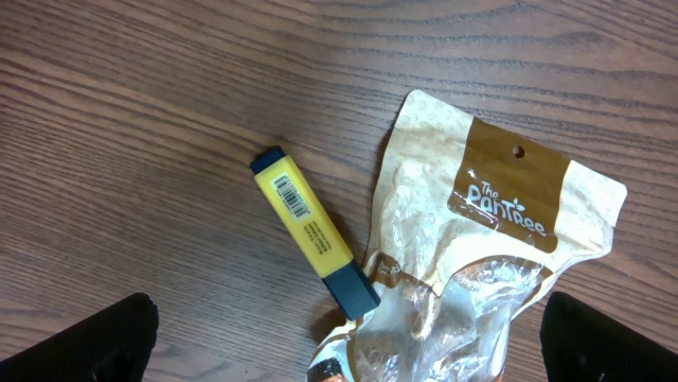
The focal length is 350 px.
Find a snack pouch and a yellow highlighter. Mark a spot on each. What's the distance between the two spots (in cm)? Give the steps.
Snack pouch: at (495, 212), depth ≈ 19.6 cm
Yellow highlighter: at (279, 176), depth ≈ 20.3 cm
Offset in the image plane ≈ 12.6 cm
Depth offset = 20.3 − 19.6 = 0.7 cm
Distance = √(offset in the image plane² + depth offset²) = √(12.6² + 0.7²) = 12.6 cm
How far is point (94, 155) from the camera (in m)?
0.213
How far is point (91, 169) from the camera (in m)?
0.215
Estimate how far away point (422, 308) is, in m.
0.206
